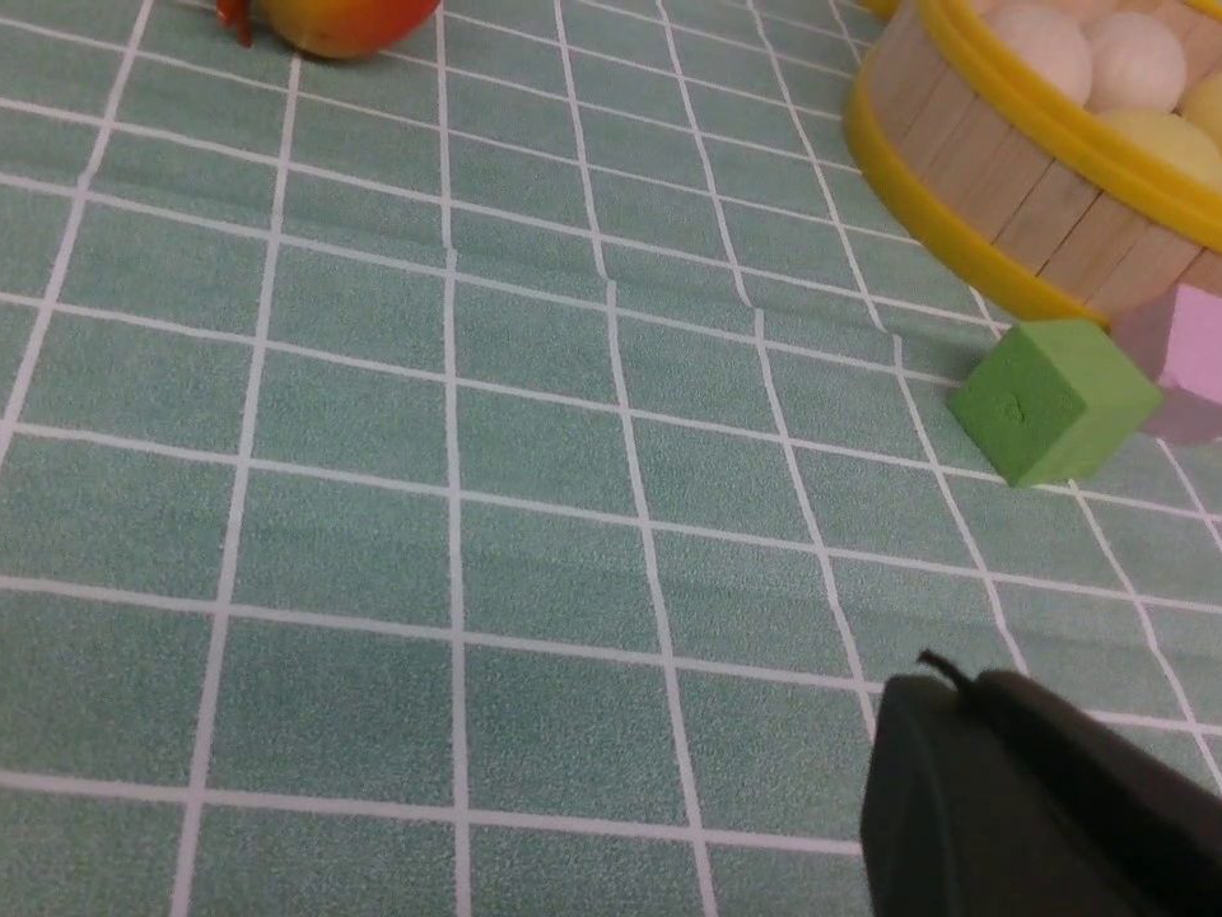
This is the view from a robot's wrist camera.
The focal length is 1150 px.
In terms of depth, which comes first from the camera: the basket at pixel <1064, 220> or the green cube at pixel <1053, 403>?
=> the green cube
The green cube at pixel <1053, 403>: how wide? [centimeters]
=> 4.9 cm
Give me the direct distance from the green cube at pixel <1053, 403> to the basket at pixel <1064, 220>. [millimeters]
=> 93 mm
